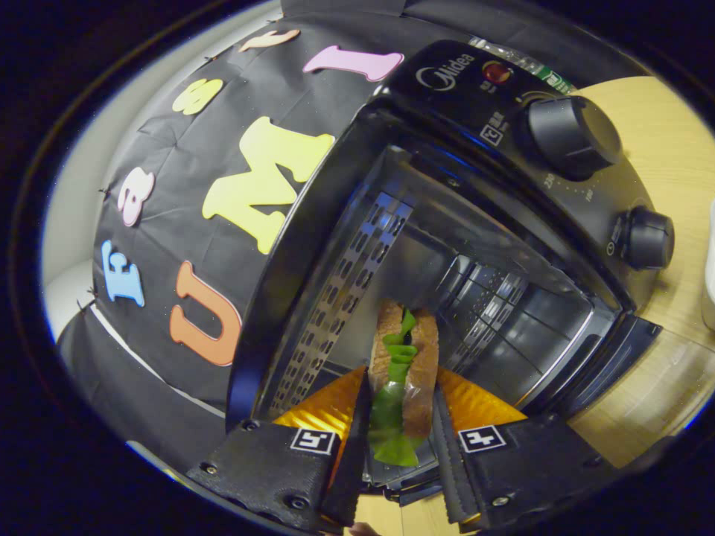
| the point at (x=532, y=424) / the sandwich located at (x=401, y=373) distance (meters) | 0.073 |
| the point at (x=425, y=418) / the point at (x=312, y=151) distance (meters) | 0.598 |
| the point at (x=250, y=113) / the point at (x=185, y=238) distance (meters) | 0.438 |
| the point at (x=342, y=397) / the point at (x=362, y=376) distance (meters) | 0.025 |
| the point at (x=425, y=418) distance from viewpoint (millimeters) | 94 |
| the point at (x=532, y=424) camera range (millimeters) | 48 |
